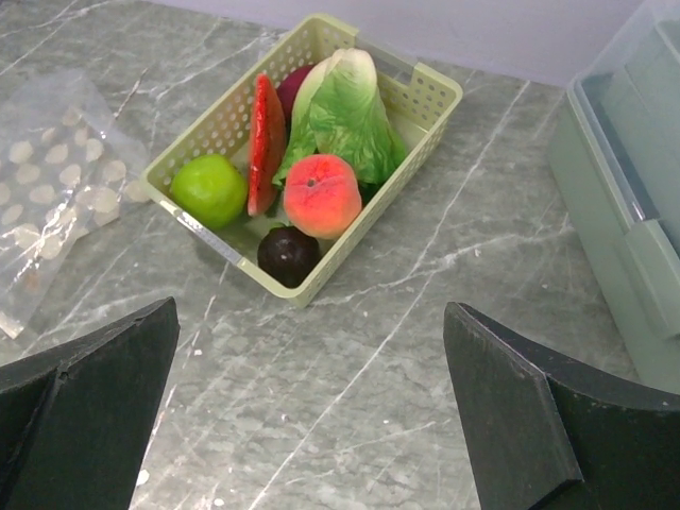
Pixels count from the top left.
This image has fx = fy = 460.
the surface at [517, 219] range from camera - 52.1 centimeters
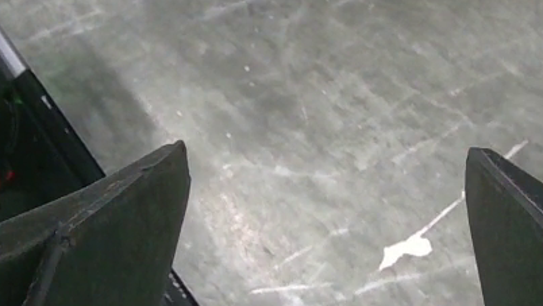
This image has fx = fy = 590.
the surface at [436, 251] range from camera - 34.4 centimeters
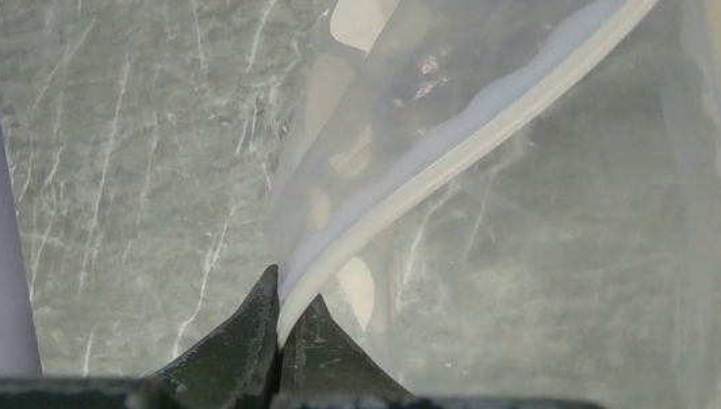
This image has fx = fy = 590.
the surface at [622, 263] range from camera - 33.2 centimeters
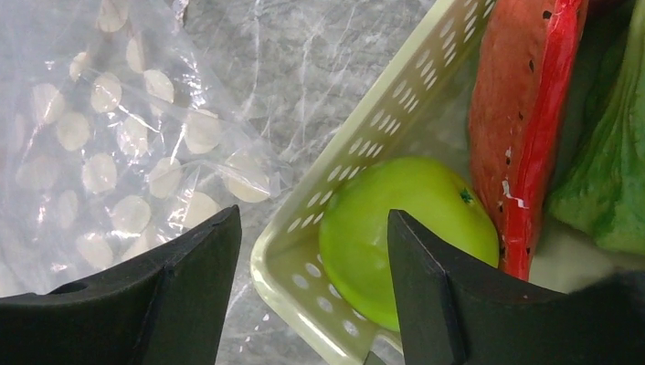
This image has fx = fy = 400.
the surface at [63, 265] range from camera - 31.1 centimeters
